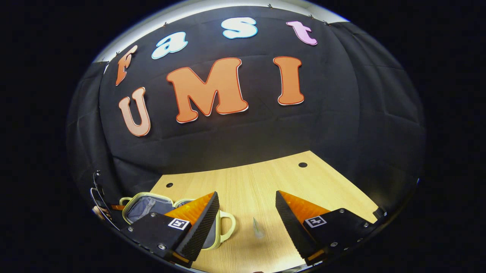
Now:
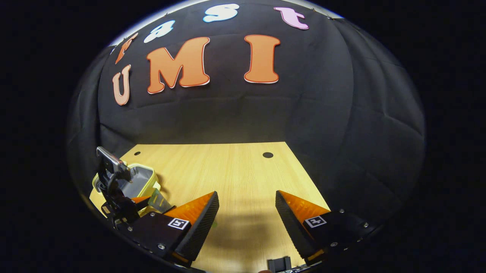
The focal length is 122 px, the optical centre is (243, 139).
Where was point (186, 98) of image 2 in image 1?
[223, 125]
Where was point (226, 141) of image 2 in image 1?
[263, 159]
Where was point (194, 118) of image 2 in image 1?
[232, 142]
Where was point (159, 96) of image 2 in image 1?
[191, 124]
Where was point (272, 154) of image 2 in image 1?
[306, 164]
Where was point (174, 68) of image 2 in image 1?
[207, 93]
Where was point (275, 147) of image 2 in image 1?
[305, 156]
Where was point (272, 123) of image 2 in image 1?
[301, 137]
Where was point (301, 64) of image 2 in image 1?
[318, 82]
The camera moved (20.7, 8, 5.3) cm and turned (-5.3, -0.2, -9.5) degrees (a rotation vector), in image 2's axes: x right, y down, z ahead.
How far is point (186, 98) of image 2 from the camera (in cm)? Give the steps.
Match in image 1: (223, 125)
Lens distortion: too large to triangulate
Depth by eye ≈ 52.8 cm
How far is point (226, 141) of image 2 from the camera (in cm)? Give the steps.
Match in image 1: (263, 159)
Lens distortion: small
Corrected for the turn = (263, 159) rotated by (5.3, 0.2, 9.5) degrees = (261, 151)
Shift in x = 261 - 226 = 35 px
Pixels from centre = 261 - 243 = 18 px
Depth = (focal length · move right - pixels from centre · move ahead) / shift = (122 · 20.7 - 18 · 5.3) / 35 = (2525.4 - 95.4) / 35 = 2430 / 35 = 69.4 cm
